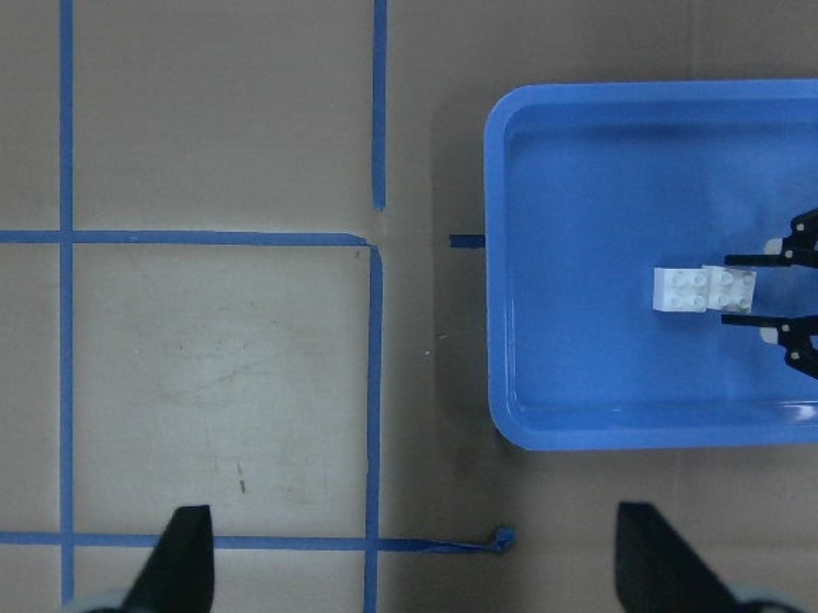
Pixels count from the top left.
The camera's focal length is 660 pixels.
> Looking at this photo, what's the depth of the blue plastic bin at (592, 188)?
~50.7 cm
